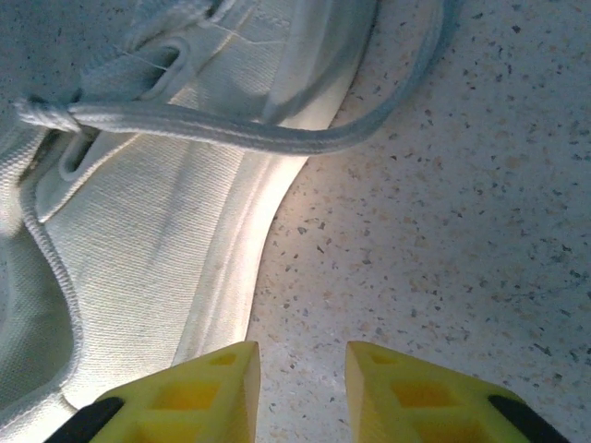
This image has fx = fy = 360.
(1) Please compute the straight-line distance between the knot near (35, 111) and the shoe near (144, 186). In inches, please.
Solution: 1.4 inches
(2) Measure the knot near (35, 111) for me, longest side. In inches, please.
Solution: 0.7 inches
